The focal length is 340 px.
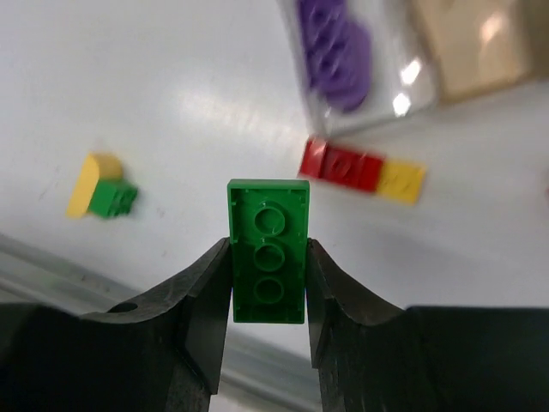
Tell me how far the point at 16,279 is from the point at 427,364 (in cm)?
45.0

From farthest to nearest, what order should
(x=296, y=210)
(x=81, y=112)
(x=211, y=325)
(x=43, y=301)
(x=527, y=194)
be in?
(x=43, y=301), (x=81, y=112), (x=527, y=194), (x=296, y=210), (x=211, y=325)

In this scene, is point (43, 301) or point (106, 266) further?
point (43, 301)

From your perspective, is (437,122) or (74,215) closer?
(437,122)

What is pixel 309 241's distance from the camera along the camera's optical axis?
5.41 inches

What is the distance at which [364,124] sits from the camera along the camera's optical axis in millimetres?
278

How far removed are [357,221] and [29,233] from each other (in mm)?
334

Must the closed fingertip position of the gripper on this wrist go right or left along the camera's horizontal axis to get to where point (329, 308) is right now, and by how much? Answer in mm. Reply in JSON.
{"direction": "right", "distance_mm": 17}

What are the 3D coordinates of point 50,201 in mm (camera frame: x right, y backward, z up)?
(-235, -338, 2)

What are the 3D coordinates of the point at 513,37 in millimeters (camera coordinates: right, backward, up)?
(172, -247, 123)

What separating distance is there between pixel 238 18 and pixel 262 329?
278mm

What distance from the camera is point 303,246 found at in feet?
0.44

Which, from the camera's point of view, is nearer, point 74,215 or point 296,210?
point 296,210

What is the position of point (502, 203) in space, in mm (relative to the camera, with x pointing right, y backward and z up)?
(176, -267, 0)

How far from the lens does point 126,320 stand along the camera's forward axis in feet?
0.19

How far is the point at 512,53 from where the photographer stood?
253 mm

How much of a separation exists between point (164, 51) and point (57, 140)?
0.14 metres

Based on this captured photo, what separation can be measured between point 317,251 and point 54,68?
0.34m

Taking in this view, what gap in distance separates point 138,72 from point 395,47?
0.23 meters

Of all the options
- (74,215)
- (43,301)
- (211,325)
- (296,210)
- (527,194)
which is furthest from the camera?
(43,301)

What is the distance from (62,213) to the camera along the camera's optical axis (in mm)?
337

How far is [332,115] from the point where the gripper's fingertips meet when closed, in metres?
0.17

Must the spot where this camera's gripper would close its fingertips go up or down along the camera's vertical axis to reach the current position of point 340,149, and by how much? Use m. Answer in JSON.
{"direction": "up", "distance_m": 0.060}

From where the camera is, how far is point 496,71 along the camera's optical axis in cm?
25.7

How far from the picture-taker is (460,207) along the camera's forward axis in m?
0.27

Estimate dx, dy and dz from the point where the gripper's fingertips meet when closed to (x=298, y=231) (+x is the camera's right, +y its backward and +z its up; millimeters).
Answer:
(12, 17, 8)

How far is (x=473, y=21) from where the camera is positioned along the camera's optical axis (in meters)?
0.26
